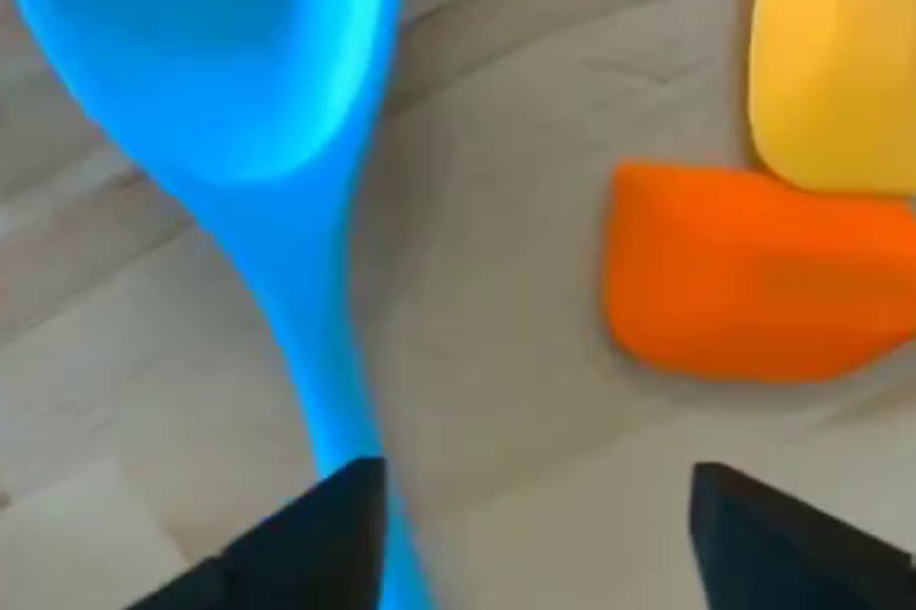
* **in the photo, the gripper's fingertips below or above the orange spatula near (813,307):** below
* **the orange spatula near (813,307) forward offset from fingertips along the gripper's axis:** 4.2cm
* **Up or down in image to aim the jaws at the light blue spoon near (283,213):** up
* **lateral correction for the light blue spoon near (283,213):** left
